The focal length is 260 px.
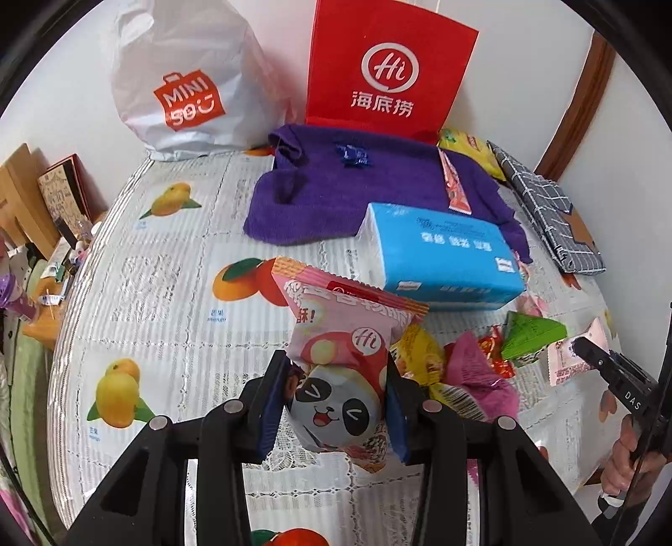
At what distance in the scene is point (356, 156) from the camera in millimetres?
331

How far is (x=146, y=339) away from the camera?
0.183m

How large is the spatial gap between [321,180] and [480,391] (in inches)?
11.59

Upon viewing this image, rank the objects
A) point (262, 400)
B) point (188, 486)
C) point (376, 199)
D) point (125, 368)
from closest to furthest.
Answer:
1. point (262, 400)
2. point (188, 486)
3. point (125, 368)
4. point (376, 199)

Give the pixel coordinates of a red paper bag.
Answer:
[387,67]

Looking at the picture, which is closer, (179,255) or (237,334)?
(237,334)

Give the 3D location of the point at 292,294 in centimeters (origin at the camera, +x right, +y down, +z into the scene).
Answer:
(-1.6, 0.1, 10.5)

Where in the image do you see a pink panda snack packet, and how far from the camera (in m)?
(340, 370), 0.088 m

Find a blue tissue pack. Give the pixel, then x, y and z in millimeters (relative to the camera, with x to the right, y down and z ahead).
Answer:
(441, 256), at (90, -29, 196)

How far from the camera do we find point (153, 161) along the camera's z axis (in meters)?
0.319

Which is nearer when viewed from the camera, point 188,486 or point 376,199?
point 188,486

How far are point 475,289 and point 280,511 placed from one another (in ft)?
0.767

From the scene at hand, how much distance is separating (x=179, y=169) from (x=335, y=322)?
37.4 cm

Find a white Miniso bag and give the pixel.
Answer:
(181, 84)

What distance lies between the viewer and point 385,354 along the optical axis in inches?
3.71

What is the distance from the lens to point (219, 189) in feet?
0.951

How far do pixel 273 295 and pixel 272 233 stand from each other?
6.3cm

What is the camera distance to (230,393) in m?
0.175

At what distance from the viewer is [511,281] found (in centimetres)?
20.1

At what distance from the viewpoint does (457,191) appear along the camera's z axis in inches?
12.93

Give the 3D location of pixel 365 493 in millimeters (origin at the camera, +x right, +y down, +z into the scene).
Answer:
(25, 148, 146)

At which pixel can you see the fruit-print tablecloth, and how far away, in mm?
(159,261), 225 mm

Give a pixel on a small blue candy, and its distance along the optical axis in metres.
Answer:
[353, 156], 0.329 metres
